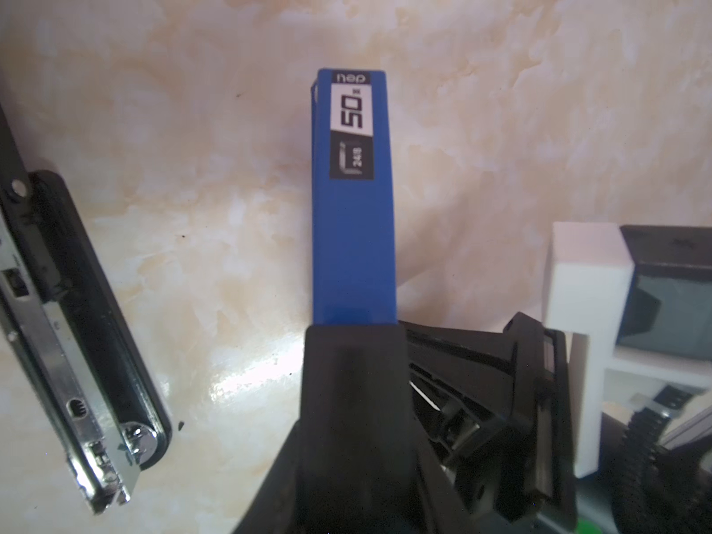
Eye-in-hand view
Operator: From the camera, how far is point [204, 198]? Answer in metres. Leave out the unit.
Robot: 0.151
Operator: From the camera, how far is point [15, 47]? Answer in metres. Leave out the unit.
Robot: 0.116
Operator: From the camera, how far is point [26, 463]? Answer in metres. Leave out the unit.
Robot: 0.156
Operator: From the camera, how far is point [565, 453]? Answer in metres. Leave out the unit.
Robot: 0.125
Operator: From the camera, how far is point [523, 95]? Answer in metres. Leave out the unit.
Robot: 0.194
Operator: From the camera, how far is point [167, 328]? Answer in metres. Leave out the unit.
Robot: 0.161
